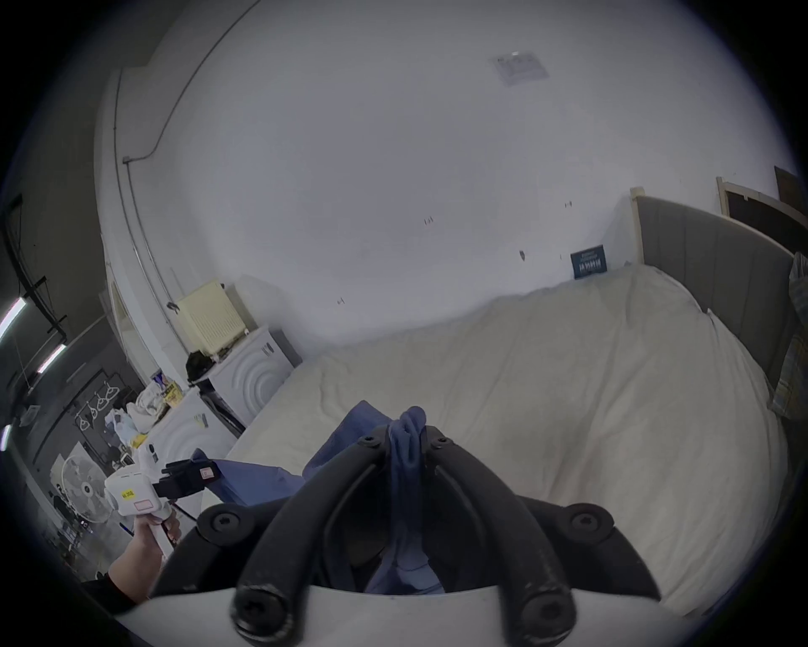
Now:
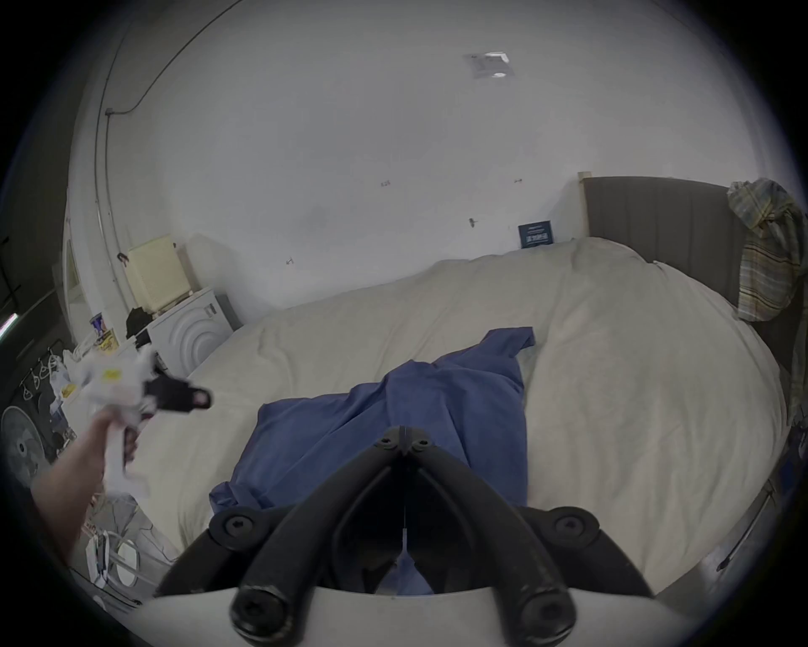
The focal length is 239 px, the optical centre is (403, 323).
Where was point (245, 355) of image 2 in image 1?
[309, 406]
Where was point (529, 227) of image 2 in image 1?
[582, 255]
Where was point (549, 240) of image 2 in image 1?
[603, 267]
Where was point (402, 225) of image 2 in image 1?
[450, 263]
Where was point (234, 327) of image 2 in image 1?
[294, 364]
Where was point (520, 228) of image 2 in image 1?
[572, 256]
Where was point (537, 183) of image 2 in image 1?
[587, 205]
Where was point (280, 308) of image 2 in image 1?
[335, 343]
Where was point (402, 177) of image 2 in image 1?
[445, 213]
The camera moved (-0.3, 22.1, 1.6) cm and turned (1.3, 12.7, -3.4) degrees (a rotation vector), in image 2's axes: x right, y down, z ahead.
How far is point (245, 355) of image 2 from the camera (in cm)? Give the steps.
Match in image 1: (309, 406)
Lens distortion: too large to triangulate
Estimated depth ≈ 80.7 cm
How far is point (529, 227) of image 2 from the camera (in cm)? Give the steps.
Match in image 1: (582, 255)
Lens distortion: too large to triangulate
Estimated depth ≈ 99.4 cm
